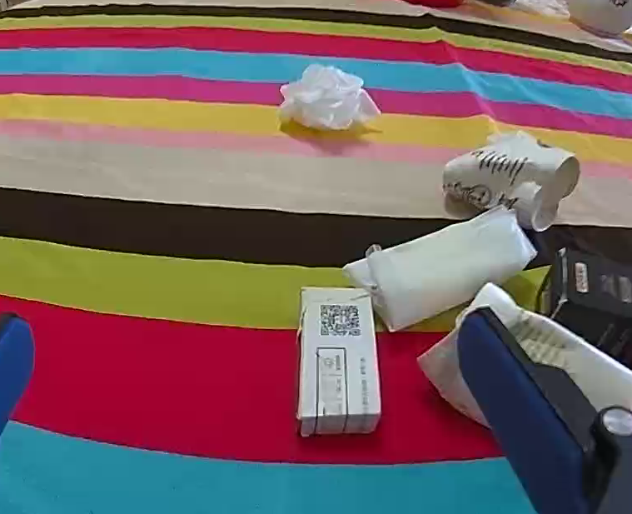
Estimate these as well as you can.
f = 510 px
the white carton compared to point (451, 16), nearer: white carton
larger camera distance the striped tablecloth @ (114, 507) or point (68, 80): point (68, 80)
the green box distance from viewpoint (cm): not in the image
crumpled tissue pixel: (327, 97)
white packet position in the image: (442, 266)
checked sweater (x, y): no checked sweater visible
